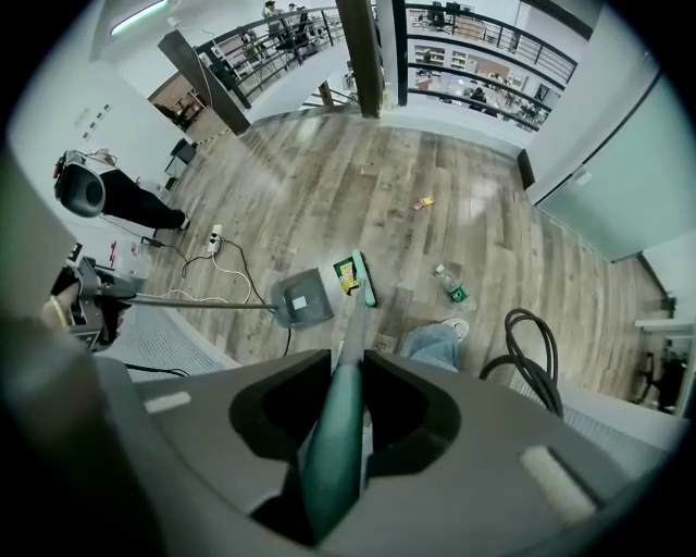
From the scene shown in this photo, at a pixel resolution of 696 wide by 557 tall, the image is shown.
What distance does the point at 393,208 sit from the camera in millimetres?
811

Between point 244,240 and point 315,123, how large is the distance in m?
1.122

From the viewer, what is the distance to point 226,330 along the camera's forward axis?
0.881 meters

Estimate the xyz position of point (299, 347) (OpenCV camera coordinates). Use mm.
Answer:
(-246, 377, 771)

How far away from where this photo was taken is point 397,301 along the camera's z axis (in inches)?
28.46

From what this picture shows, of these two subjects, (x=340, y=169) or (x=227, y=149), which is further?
(x=227, y=149)

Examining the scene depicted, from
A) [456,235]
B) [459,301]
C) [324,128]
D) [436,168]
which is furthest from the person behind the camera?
[324,128]

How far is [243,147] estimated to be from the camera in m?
1.246

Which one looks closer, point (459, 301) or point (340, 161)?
point (459, 301)

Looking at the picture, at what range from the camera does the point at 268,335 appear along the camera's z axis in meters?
0.817

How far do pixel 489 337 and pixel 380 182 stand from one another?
98.0 centimetres

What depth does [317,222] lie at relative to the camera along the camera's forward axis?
0.881 m

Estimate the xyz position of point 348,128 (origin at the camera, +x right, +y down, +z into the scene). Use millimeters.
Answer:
(0, -1068, 1000)

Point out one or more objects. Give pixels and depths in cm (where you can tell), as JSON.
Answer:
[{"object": "green broom handle", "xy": [335, 441]}, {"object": "dustpan", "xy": [301, 299], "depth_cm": 81.0}]

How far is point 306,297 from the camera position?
80.7 cm

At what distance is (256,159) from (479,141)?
1725mm

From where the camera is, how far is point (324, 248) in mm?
840

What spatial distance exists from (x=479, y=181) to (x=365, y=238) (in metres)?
0.776
